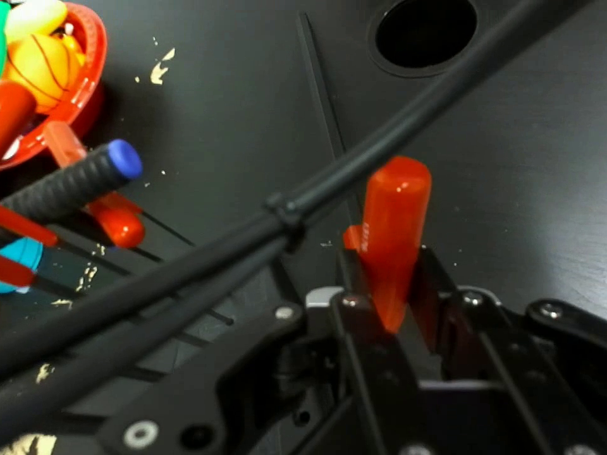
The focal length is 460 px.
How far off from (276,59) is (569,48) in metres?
0.211

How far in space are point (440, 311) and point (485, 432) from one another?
0.053m

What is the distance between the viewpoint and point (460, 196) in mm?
286

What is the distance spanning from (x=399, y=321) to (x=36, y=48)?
1.153ft

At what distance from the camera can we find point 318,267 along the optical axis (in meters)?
0.300

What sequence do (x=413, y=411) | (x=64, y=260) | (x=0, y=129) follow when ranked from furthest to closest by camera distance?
(x=64, y=260)
(x=0, y=129)
(x=413, y=411)

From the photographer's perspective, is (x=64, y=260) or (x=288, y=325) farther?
(x=64, y=260)

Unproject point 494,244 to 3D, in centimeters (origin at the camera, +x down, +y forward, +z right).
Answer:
(1.0, 26.9, 11.0)

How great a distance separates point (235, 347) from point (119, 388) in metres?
0.242

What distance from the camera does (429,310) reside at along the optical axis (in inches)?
5.68

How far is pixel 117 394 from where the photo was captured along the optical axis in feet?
1.006

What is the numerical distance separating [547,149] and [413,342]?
0.462 feet

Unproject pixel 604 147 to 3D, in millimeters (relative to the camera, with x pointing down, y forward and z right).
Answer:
(-46, 269, 173)

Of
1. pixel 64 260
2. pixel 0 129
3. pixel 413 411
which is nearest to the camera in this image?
pixel 413 411

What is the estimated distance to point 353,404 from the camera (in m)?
0.088

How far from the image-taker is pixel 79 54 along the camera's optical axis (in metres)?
0.424

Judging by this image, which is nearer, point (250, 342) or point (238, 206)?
point (250, 342)

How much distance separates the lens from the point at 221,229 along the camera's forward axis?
0.336 meters

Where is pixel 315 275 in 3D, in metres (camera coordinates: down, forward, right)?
(0.031, 0.298, 0.007)

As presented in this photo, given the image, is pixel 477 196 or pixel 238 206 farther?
pixel 238 206

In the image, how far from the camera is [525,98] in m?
0.296

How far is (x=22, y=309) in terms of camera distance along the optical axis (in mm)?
369

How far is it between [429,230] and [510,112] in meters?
0.093
